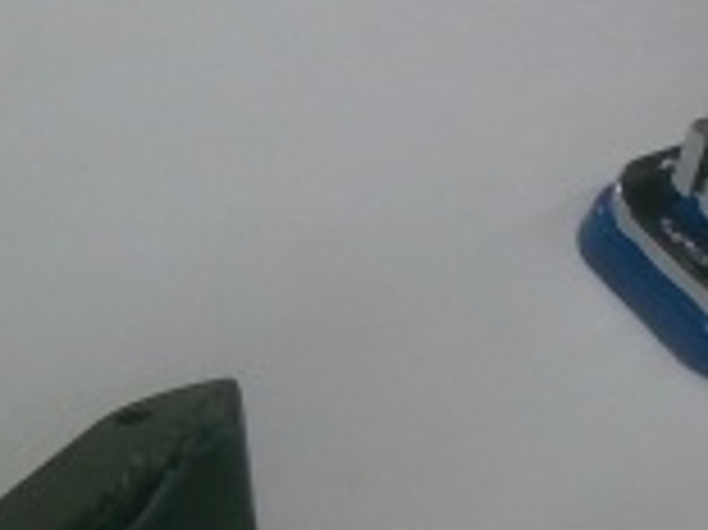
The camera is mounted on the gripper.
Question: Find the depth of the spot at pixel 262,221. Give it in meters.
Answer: 0.221

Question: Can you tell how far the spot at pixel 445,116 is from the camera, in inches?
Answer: 9.9

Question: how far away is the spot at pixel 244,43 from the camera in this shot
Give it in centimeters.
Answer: 26.9

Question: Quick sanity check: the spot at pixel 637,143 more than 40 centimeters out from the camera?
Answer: no

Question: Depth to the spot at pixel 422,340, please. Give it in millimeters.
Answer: 197

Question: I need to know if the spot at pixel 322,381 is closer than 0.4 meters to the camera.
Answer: yes

